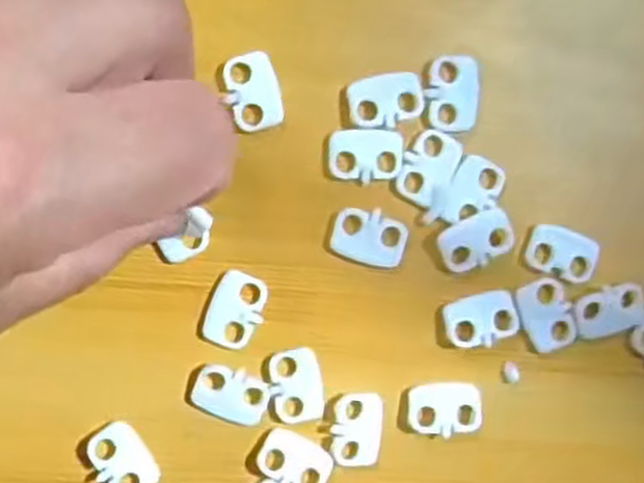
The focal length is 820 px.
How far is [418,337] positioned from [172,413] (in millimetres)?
64

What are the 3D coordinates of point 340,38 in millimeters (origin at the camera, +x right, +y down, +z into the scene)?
(4, -50, 203)

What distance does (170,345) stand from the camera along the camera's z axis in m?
0.199

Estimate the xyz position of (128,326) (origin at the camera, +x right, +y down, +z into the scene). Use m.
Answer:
(-0.047, 0.021, 0.197)

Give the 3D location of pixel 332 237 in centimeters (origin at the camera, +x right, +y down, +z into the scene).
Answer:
(0.3, -0.1, 20.4)

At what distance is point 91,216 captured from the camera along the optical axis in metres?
0.129

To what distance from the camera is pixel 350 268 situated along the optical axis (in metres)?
0.206

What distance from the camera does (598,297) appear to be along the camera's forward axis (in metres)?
0.217

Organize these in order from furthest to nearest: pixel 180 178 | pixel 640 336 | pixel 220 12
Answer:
pixel 640 336
pixel 220 12
pixel 180 178

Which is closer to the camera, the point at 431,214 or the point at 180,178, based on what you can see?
the point at 180,178

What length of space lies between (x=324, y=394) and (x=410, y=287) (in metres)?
0.034

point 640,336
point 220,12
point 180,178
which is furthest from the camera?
point 640,336

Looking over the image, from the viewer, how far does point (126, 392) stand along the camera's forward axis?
199 mm

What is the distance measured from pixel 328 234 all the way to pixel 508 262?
46mm

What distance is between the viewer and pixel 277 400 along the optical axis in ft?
0.669

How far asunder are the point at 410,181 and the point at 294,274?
0.037 meters

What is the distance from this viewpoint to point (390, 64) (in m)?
0.206

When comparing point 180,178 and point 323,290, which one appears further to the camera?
point 323,290

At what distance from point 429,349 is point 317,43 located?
0.267 feet

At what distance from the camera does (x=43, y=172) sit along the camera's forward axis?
120mm

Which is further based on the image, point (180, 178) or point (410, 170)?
point (410, 170)

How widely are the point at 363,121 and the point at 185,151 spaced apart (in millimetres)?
73

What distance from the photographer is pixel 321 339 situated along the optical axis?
0.206m
